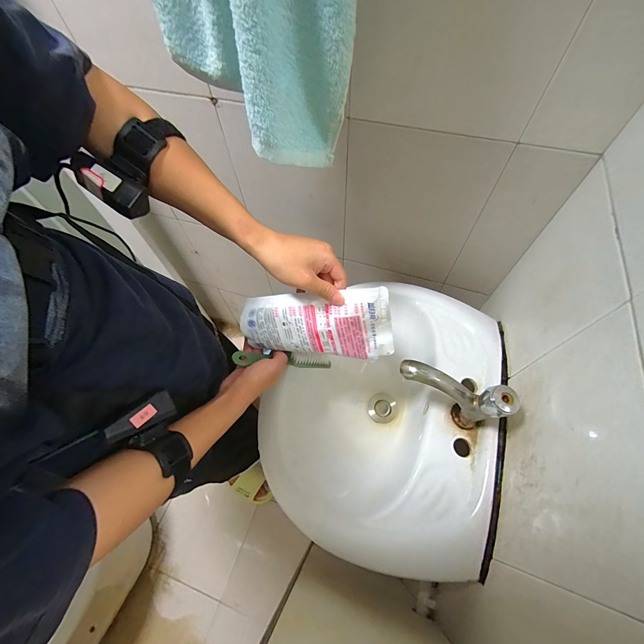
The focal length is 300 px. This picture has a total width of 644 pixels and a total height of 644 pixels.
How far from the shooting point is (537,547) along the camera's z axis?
31.3 cm

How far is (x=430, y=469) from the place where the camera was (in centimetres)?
45.4

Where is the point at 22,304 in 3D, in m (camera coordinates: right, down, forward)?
(-0.224, -0.013, 0.221)

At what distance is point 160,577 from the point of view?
3.179 ft

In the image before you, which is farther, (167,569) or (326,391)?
(167,569)

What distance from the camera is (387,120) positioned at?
17.60 inches

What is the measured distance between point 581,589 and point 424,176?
53.9cm

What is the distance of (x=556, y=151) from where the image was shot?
410 millimetres

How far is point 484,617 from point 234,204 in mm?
589

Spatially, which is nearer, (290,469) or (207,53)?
(207,53)

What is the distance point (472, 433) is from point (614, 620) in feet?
0.840

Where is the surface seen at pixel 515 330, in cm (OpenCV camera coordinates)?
(33.4, 1.4, 51.0)

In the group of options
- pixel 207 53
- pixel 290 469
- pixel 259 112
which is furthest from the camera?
pixel 290 469

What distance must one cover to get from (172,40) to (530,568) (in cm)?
69.9

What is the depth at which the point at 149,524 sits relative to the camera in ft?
3.359

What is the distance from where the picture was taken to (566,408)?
0.327 metres

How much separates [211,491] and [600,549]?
113.1cm

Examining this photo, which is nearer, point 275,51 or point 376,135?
point 275,51

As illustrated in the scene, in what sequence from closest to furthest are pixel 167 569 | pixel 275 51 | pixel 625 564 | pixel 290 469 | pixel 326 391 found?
pixel 625 564 → pixel 275 51 → pixel 290 469 → pixel 326 391 → pixel 167 569

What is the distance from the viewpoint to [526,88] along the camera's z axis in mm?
360

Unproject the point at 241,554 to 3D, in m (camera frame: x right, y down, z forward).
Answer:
(-0.272, 0.786, 0.998)

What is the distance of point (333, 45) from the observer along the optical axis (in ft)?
0.889

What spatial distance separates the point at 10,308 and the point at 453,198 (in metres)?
0.582
